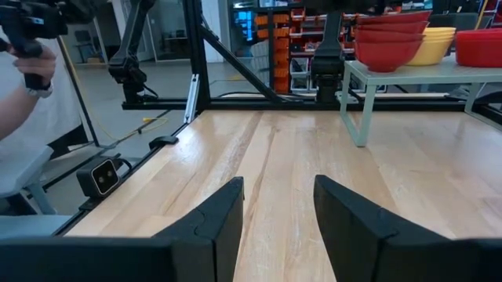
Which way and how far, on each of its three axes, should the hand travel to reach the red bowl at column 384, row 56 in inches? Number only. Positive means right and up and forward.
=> [8.8, 1.7, 14.8]
